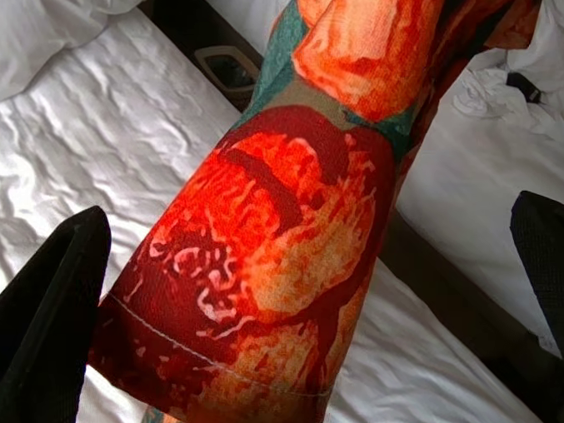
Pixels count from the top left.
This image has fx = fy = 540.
Q: Give me the depth of pixel 392,328. (Unit: m)
A: Around 0.79 meters.
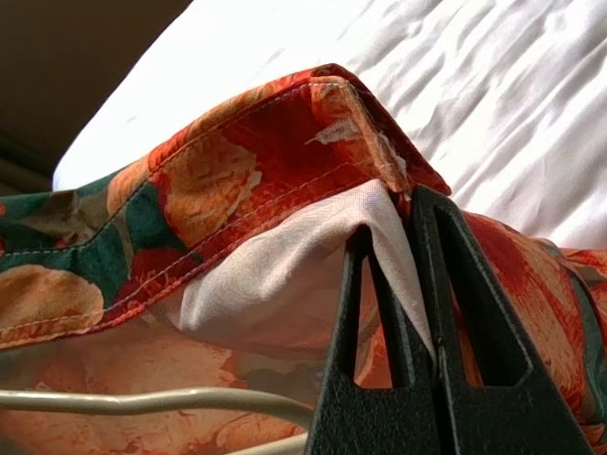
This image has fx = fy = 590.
Q: Give me the depth of pixel 573,234. (Unit: m)
A: Around 0.36 meters.
